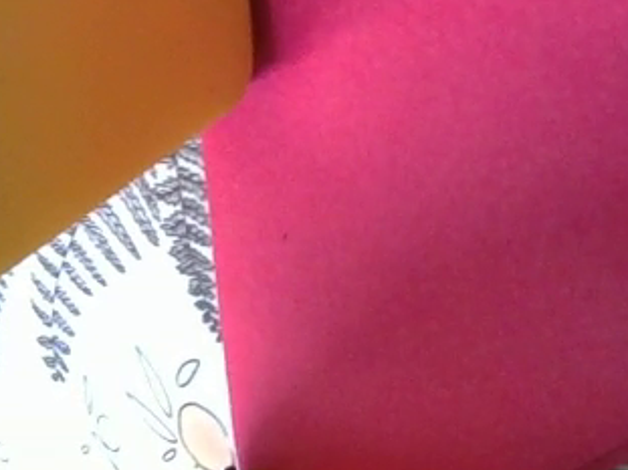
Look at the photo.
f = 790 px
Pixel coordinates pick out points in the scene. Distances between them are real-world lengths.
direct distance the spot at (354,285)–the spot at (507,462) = 2.1 cm
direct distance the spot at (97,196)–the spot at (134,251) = 4.2 cm
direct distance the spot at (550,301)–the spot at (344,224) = 2.0 cm
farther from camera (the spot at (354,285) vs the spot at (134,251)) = the spot at (134,251)
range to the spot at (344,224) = 7.6 cm
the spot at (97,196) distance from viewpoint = 6.0 cm
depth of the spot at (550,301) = 6.5 cm
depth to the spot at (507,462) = 7.2 cm
